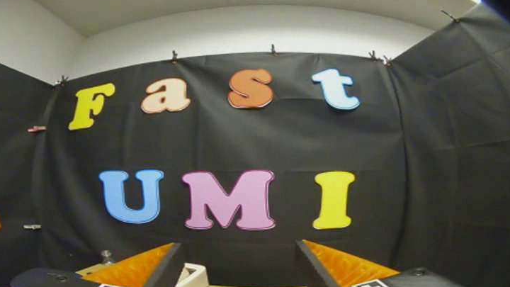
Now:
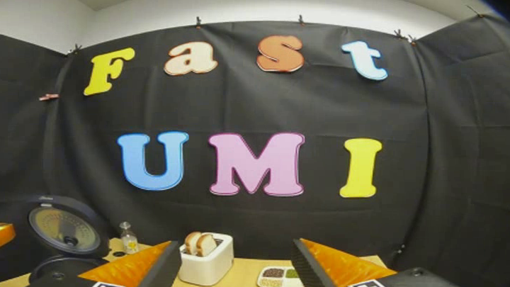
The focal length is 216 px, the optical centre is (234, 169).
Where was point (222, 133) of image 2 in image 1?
[194, 171]
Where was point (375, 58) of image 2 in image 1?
[346, 86]
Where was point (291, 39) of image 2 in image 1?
[261, 72]
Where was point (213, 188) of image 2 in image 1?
[188, 223]
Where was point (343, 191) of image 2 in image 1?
[317, 223]
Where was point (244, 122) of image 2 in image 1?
[215, 160]
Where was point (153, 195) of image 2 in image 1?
[133, 227]
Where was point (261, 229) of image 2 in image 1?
[234, 261]
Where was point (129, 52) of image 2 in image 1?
[110, 88]
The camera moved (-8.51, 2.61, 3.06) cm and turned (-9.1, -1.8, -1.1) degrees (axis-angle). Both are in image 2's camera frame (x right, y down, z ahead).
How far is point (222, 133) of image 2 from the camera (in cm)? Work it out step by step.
Same point in image 1: (194, 171)
Lens distortion: too large to triangulate
Estimated depth: about 79.2 cm
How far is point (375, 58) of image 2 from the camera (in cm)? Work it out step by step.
Same point in image 1: (346, 86)
Lens distortion: too large to triangulate
Estimated depth: about 63.7 cm
